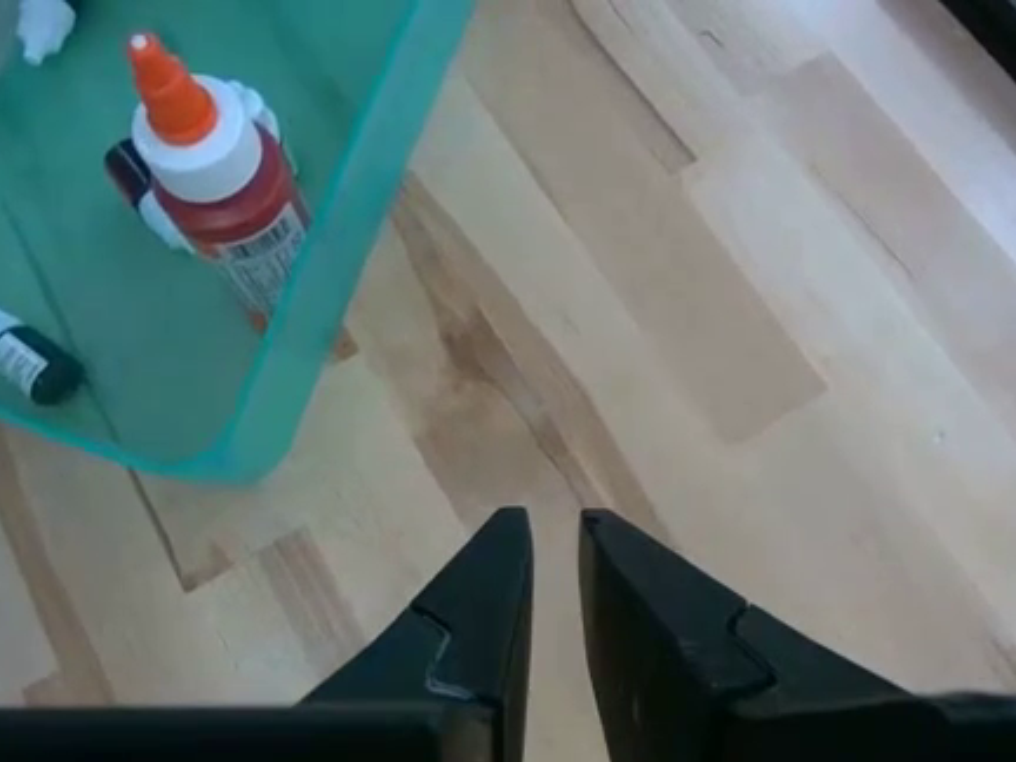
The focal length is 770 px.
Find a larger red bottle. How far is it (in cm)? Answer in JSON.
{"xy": [224, 179], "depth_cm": 18.1}
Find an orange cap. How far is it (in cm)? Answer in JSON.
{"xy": [177, 97], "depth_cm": 17.0}
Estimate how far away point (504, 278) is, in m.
0.275
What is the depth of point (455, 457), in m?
0.258
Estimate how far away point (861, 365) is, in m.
0.265
